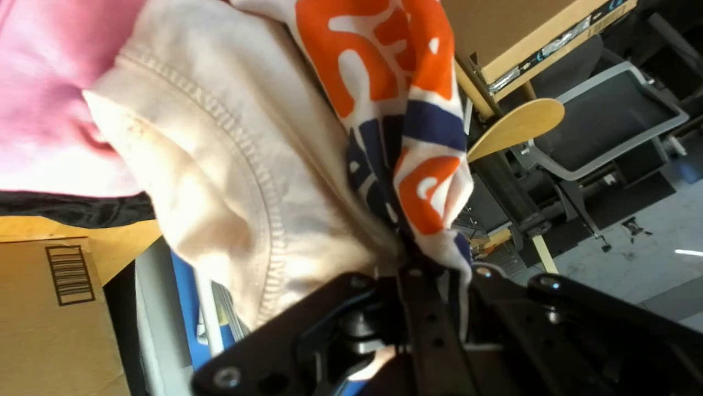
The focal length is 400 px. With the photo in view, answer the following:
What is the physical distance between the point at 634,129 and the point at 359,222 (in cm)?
168.6

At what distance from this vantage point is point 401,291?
0.384ft

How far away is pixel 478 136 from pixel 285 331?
143.7cm

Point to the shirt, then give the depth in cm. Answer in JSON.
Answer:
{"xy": [219, 126], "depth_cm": 14.9}

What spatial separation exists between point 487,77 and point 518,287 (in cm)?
79.7

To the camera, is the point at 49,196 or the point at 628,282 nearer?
the point at 49,196

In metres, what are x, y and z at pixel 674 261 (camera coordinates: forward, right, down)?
(4.034, 3.219, 0.613)

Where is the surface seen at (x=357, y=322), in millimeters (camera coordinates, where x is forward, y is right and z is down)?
(118, 1, 36)

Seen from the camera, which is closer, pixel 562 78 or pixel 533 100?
pixel 533 100

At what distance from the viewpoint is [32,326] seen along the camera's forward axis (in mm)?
418

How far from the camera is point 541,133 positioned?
4.941ft

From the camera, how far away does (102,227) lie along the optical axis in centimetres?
49.8

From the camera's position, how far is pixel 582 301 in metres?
0.11

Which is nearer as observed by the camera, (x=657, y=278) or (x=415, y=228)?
(x=415, y=228)

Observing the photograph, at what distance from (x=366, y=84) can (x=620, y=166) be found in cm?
488.7

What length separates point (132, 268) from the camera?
0.94 m

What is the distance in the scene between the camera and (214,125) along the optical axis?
0.488ft

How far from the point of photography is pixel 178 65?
149mm
